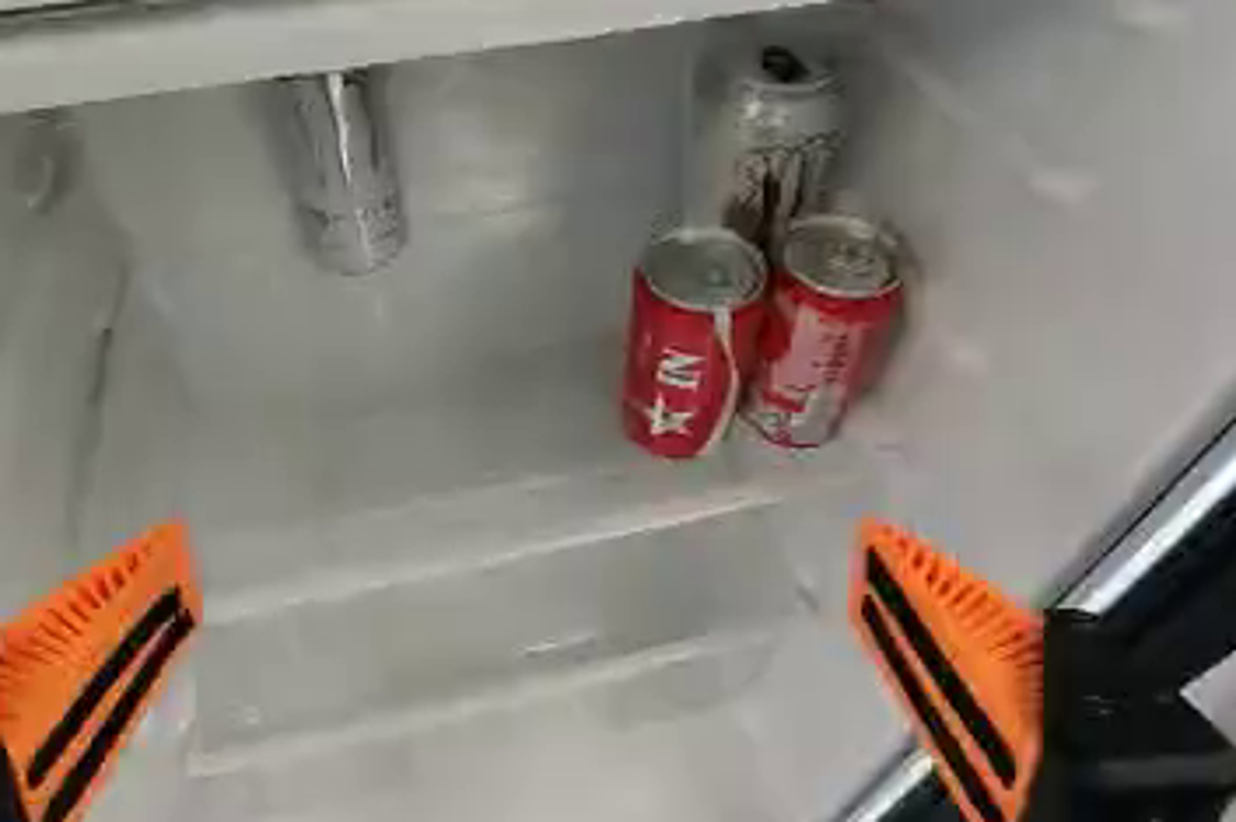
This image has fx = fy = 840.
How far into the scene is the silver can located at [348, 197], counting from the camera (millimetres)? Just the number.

461

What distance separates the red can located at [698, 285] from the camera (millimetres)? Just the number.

345

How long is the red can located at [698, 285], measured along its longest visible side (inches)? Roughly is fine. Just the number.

4

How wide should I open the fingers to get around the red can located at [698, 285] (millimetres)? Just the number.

53

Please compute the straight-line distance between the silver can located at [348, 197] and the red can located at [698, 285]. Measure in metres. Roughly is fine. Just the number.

0.21

